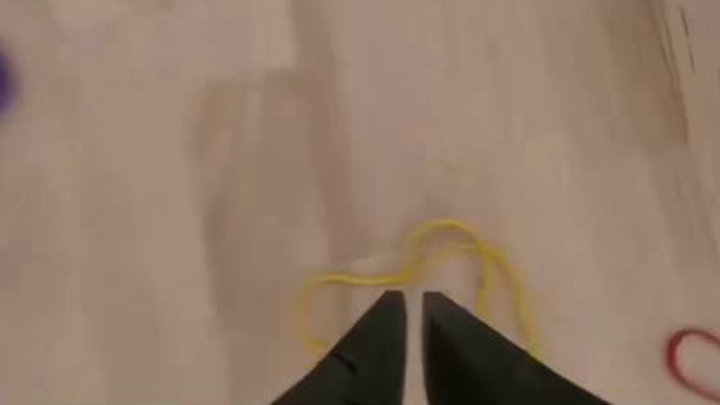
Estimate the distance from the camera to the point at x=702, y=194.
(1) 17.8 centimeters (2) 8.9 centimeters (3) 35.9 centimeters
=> 1
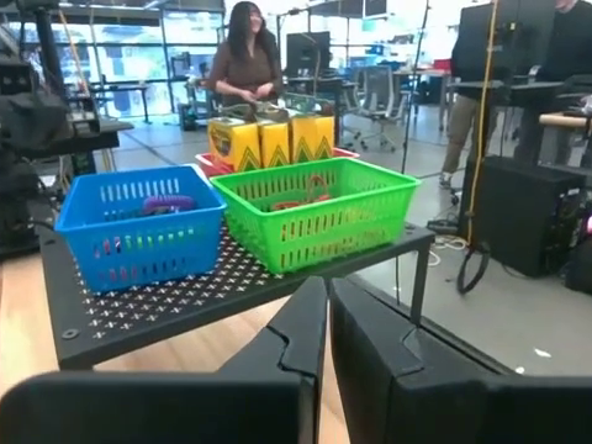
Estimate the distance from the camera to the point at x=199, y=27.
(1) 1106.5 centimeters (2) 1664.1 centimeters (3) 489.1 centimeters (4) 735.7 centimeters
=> 3
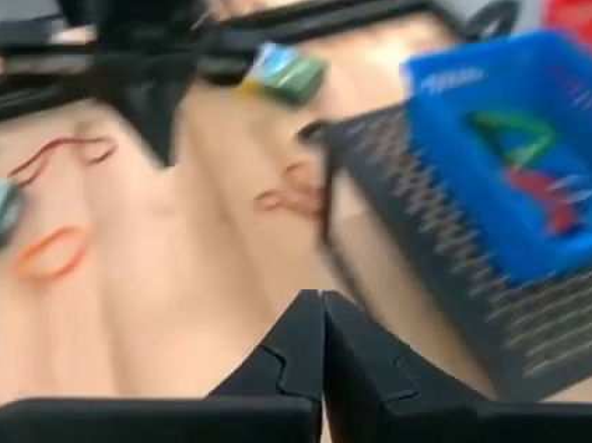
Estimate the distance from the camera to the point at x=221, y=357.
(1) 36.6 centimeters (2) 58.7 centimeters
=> 1
